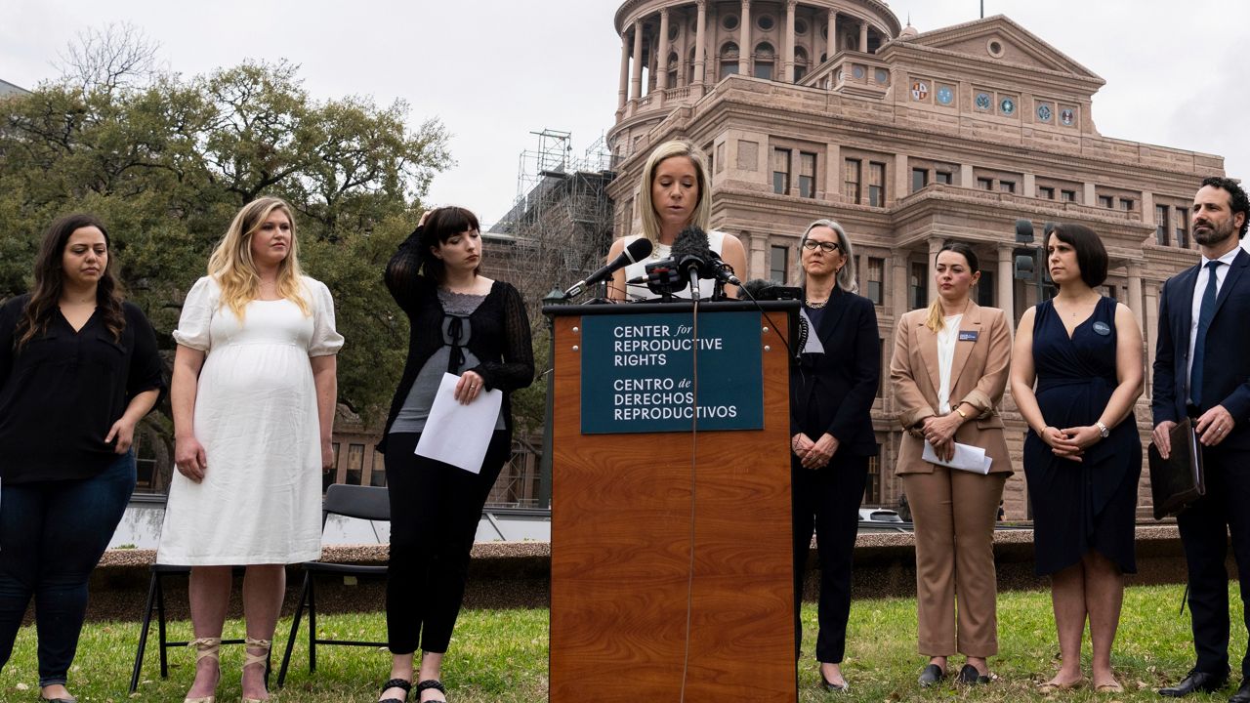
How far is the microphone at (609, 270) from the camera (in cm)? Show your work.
Opposite edges: (563, 299), (649, 240)
True size parallel to the image plane ≈ 39.9 cm
Size in pixels = √((649 - 563)² + (299 - 240)²) = 104 px
Focal length ≈ 1130 px
Depth = focal length × true size / size in pixels = 1130 × 39.9 / 104 = 433.5 cm
